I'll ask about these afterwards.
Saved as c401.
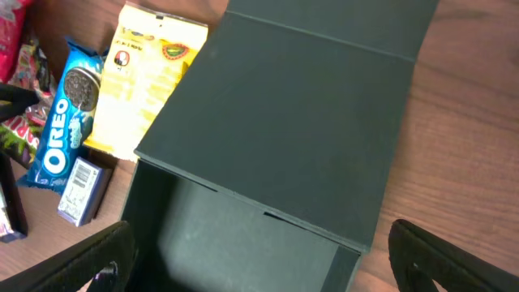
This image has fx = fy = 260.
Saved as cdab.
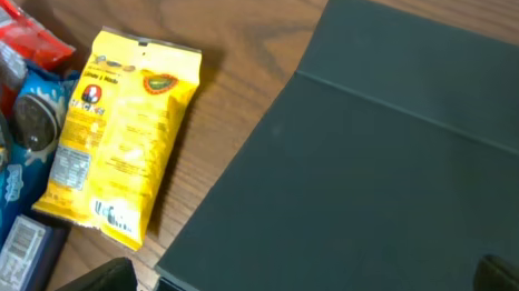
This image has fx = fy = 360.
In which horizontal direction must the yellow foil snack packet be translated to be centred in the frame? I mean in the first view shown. Right
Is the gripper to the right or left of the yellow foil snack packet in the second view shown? Right
